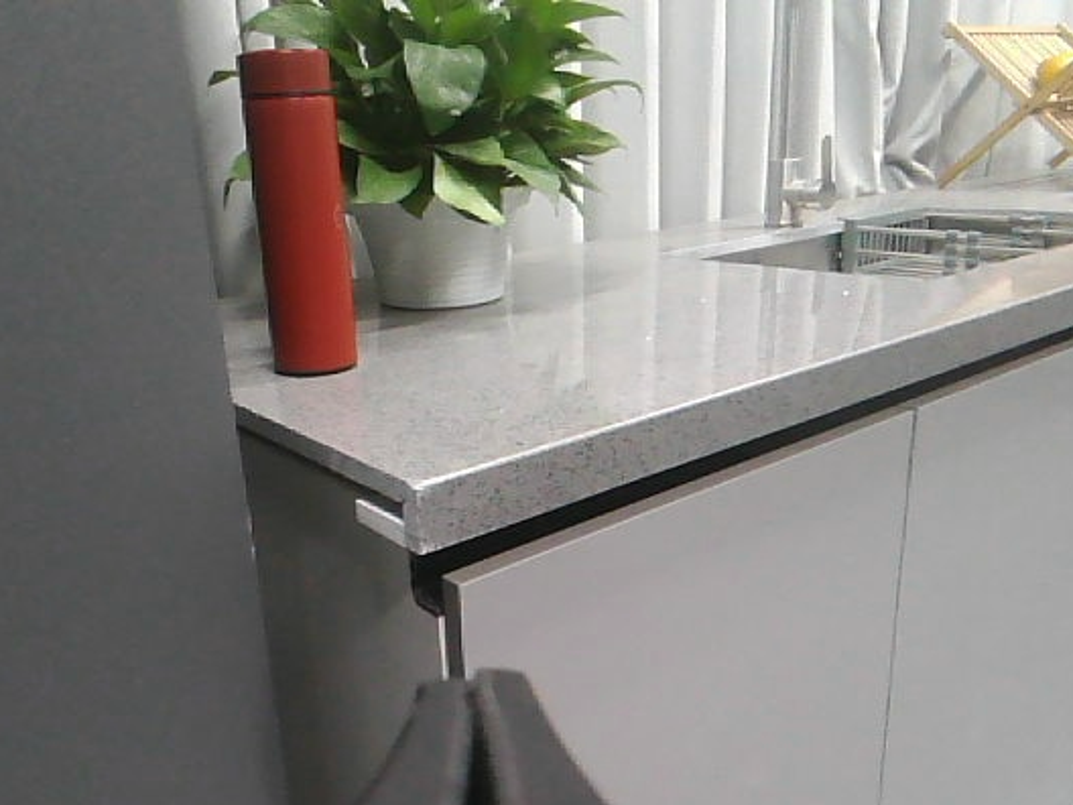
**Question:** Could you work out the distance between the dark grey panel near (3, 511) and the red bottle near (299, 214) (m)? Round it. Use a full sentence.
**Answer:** The real-world distance between the dark grey panel near (3, 511) and the red bottle near (299, 214) is approximately 0.38 m.

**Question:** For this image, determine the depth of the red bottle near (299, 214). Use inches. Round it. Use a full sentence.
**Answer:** Looking through the camera, the red bottle near (299, 214) is about 30 in away.

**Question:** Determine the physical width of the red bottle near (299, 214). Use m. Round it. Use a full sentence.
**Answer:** A gripper closing on the red bottle near (299, 214) needs an opening of about 0.07 m.

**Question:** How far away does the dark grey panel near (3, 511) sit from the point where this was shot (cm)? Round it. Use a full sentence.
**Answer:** The dark grey panel near (3, 511) is at a depth of 47 cm.

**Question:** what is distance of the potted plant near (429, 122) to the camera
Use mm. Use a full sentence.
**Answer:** The potted plant near (429, 122) lies at roughly 921 mm from the camera.

